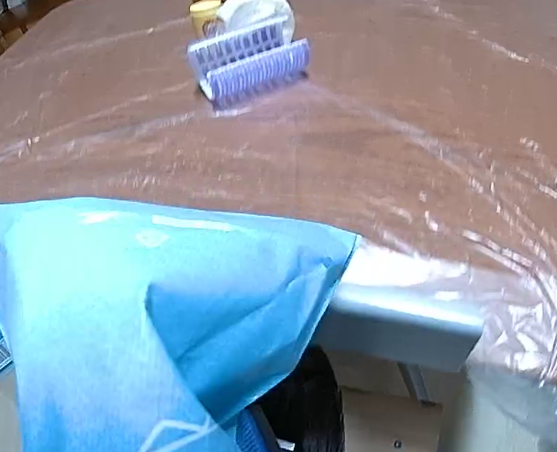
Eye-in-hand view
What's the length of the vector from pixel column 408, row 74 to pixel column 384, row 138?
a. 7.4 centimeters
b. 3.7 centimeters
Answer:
a.
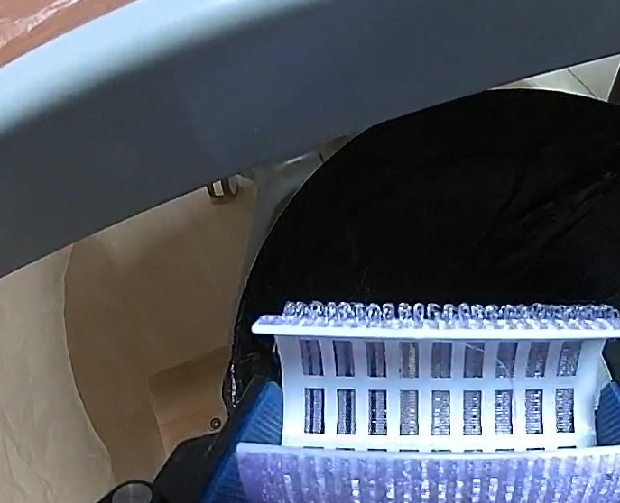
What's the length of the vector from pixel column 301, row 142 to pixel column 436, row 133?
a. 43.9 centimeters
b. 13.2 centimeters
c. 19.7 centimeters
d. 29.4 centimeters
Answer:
b.
